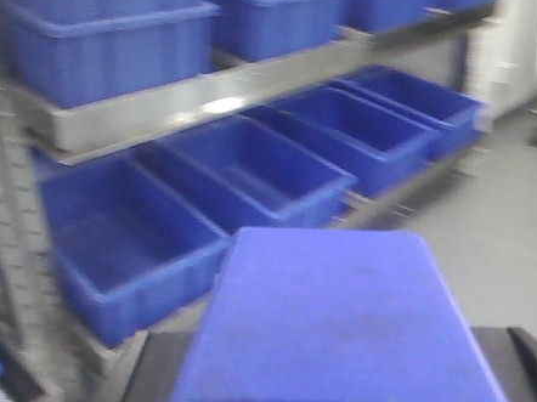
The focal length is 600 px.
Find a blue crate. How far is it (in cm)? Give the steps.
Location: (335, 391)
Edges: (180, 373), (491, 373)
Size in the image = 491 - 180 = 311 px
True size ≈ 4.0 cm
Depth = focal length · true size / size in the image = 600 · 4.0 / 311 = 7.7 cm
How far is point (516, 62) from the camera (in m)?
3.252
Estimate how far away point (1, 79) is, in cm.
108.5
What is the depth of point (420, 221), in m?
2.344
